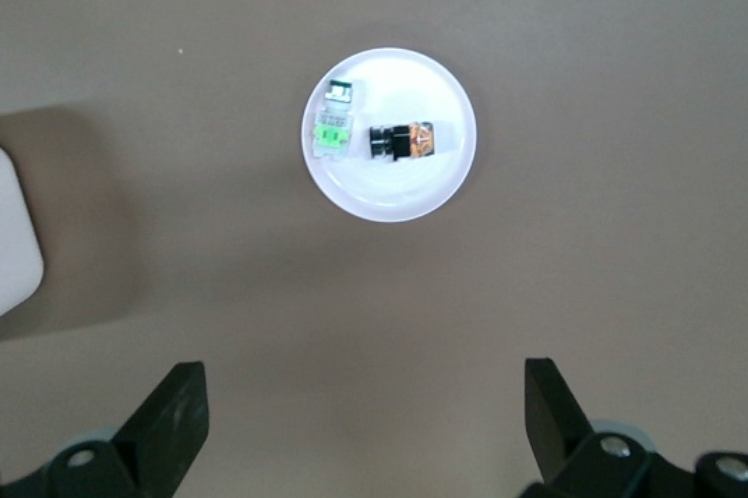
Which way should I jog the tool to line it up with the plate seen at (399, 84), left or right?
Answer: Right, that's it.
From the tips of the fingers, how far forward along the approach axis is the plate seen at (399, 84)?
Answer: 42.8 cm in the pointing direction.
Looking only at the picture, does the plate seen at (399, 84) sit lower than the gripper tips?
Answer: No.
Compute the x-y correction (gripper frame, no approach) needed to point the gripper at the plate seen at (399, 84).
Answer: It's 1.4 cm right and 10.6 cm up.
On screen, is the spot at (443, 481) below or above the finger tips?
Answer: The spot at (443, 481) appears below the finger tips in the camera image.
